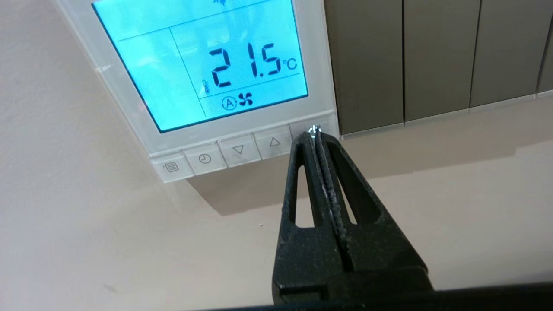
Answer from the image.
Where along the depth axis is pixel [472, 88], counting from the camera?
Around 0.121 m.
Please identify which of pixel [518, 150] and pixel [148, 18] is nearest the camera.
Pixel [148, 18].
Tell me if pixel [115, 291] is farther away than pixel [200, 198].
Yes.
Say how far pixel [148, 18] is from pixel [200, 198].
Around 0.097 m.
Could you tell me how far apart pixel [518, 150] and pixel [416, 235] really are?
Around 0.079 m.
Is pixel [95, 96] nearer to the camera than pixel [416, 235], or the other way round?
Pixel [95, 96].
